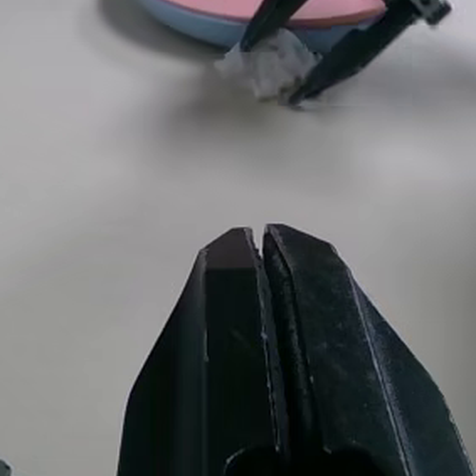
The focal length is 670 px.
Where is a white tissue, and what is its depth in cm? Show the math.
Position in the image: (276, 64)
Endpoints: (246, 85), (295, 37)
Span in pixels = sqrt((295 - 246)^2 + (85 - 37)^2) = 69 px
Actual span: about 3.6 cm
Distance = focal length * actual span / span in pixels = 670 * 3.6 / 69 = 35.0 cm
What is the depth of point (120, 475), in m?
0.062
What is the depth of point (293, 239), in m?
0.083
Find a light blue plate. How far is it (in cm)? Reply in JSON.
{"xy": [217, 31], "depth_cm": 38.3}
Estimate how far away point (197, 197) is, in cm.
28.9
